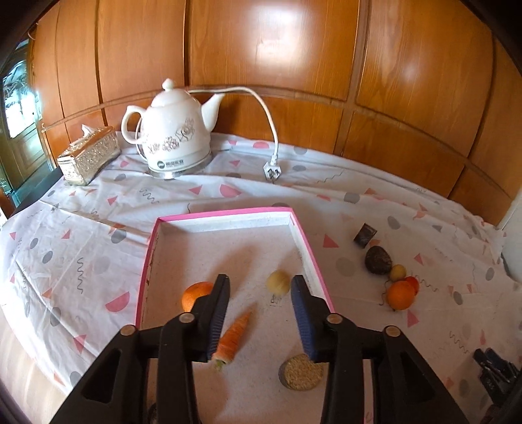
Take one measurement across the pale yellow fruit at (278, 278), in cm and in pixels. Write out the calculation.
Real size ≈ 3.1 cm
Edges: (278, 269), (278, 296)
Apparent size = 296 - 269 = 27 px
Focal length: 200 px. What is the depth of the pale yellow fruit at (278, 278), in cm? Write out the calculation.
Distance from the camera = focal length · real size / apparent size = 200 · 3.1 / 27 = 23.0 cm
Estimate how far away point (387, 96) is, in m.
0.291
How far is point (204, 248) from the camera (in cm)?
25.0
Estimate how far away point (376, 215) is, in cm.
32.3
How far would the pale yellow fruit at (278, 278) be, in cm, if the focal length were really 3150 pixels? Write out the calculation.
Distance from the camera = focal length · real size / apparent size = 3150 · 3.1 / 27 = 361.7 cm
